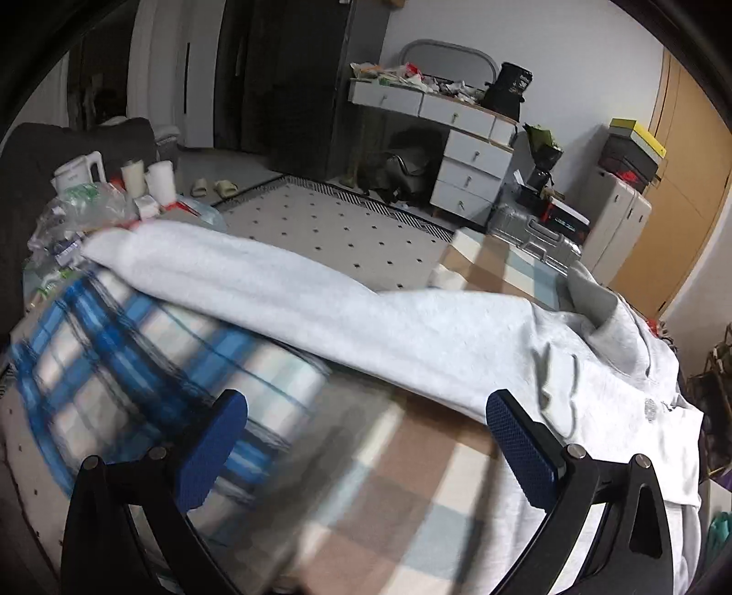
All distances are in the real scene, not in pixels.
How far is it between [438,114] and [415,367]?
56.01 inches

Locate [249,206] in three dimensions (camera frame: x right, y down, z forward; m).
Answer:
(-0.614, -0.554, 1.335)

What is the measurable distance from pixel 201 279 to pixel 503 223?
1244 millimetres

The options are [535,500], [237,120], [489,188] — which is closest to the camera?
[535,500]

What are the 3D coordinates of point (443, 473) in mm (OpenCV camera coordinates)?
(63, 131, 195)

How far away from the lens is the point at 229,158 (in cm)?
191.4

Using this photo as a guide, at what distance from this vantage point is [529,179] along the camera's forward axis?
1.32 metres

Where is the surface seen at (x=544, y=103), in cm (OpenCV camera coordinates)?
(107.6, -124.8, 108.8)

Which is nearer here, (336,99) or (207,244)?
(207,244)

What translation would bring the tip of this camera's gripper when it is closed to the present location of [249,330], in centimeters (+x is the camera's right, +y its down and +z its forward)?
(-6.9, -2.3, 2.8)

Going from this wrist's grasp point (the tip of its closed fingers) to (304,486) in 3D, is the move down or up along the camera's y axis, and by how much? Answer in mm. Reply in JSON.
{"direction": "down", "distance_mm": 89}

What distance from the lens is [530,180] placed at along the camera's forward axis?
4.335 feet

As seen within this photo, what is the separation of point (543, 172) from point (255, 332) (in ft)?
5.72

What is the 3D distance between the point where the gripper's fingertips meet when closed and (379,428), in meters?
0.10

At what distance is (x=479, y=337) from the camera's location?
296mm

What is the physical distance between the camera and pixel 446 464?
0.659 ft

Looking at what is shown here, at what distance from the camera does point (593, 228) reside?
1011 mm

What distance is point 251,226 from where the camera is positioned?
1195mm

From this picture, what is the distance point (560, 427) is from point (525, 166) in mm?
1633

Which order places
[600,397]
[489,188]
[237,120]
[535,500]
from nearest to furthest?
1. [535,500]
2. [600,397]
3. [489,188]
4. [237,120]

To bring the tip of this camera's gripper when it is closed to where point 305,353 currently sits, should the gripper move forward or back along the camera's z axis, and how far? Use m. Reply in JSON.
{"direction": "forward", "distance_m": 0.033}

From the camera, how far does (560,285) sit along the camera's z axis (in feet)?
1.48

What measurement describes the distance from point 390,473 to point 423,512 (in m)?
0.04

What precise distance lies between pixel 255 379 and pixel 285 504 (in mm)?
96

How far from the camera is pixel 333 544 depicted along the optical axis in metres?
0.14

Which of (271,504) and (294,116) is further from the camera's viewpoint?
(294,116)
